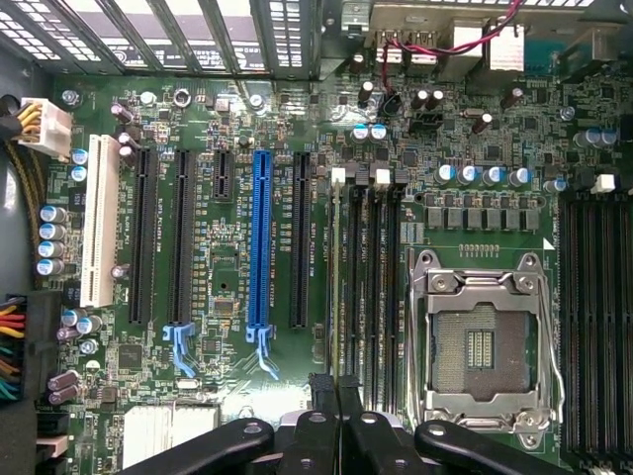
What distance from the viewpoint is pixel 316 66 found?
199 millimetres

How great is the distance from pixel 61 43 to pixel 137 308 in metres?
0.131

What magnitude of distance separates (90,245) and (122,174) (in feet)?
0.134

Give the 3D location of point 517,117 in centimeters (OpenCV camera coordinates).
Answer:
(11.1, -6.9, 21.2)

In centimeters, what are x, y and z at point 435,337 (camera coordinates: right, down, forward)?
(6.2, 5.0, 20.1)

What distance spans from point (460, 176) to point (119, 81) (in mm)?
190

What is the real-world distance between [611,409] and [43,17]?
327 mm

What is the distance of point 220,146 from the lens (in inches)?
8.19

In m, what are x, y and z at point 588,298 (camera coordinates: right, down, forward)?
(0.146, 0.030, 0.205)

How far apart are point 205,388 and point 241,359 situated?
0.024m

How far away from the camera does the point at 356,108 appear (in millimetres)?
211

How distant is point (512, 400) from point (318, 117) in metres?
0.180

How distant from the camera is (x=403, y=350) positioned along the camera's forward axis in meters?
0.202

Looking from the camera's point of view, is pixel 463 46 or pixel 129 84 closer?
pixel 463 46

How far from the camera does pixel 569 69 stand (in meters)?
0.210

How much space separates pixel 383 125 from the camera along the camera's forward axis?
210 mm

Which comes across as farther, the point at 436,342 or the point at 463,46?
the point at 436,342

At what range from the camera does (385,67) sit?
196 millimetres

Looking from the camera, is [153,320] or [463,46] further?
[153,320]

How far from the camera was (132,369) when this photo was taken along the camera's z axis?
20.0cm

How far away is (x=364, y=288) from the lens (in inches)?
8.00
